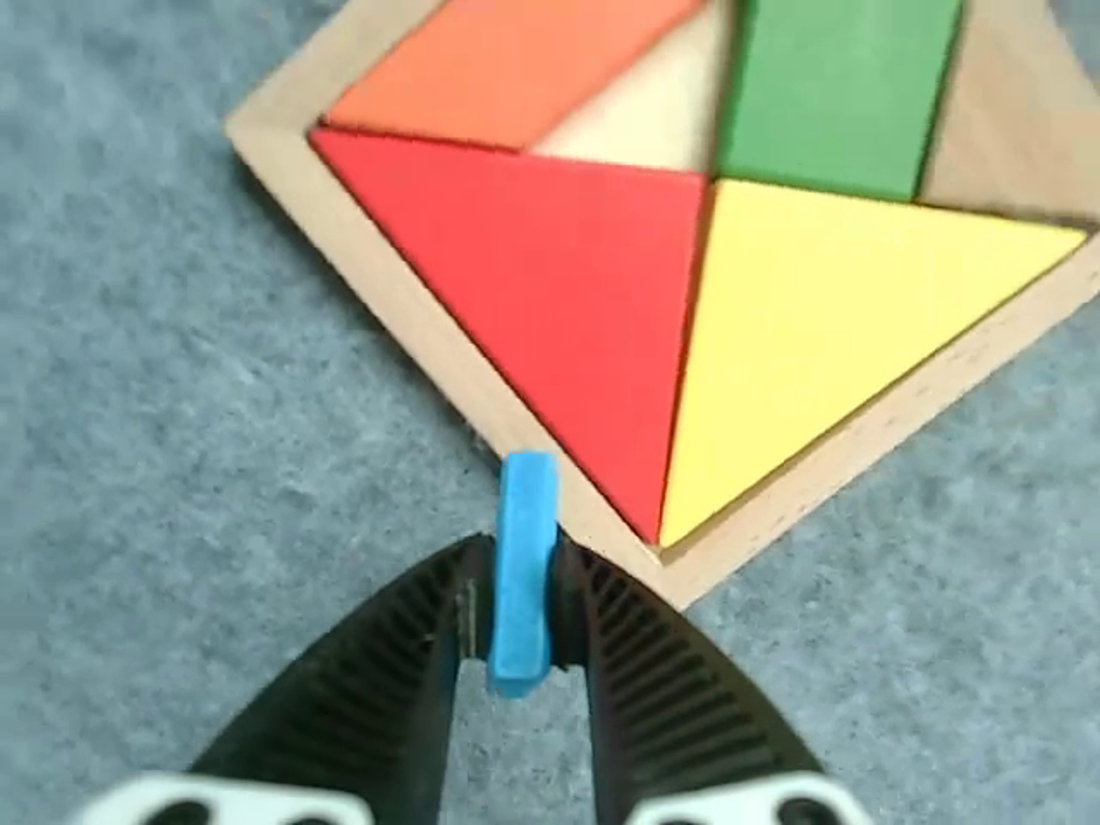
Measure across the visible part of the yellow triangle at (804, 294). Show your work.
Actual size ~ 4.9 cm
Endpoints: (720, 180), (876, 392)
Size in the image = sqrt((876 - 720)**2 + (392 - 180)**2) = 263 px
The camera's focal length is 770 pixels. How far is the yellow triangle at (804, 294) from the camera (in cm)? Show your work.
Depth = focal length * actual size / size in the image = 770 * 4.9 / 263 = 14.3 cm
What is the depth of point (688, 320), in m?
0.141
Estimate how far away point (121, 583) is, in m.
0.158
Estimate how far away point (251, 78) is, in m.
0.138
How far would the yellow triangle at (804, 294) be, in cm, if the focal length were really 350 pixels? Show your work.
Depth = focal length * actual size / size in the image = 350 * 4.9 / 263 = 6.5 cm
